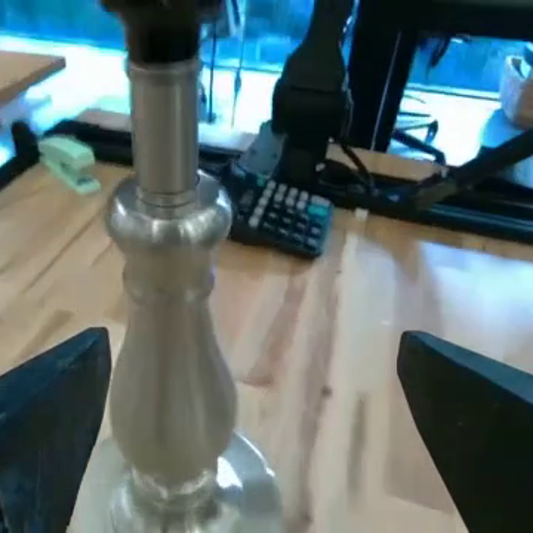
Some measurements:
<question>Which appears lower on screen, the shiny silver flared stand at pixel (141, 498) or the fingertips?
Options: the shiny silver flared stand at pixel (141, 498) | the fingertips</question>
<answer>the shiny silver flared stand at pixel (141, 498)</answer>
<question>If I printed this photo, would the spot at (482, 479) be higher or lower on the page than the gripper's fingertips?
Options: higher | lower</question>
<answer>lower</answer>
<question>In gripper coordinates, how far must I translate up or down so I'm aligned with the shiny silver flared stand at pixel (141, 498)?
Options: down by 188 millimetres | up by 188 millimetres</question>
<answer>down by 188 millimetres</answer>
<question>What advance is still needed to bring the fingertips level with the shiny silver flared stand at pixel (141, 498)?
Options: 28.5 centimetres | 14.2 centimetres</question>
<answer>14.2 centimetres</answer>
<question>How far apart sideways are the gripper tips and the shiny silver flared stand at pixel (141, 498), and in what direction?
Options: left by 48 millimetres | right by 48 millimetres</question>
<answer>left by 48 millimetres</answer>
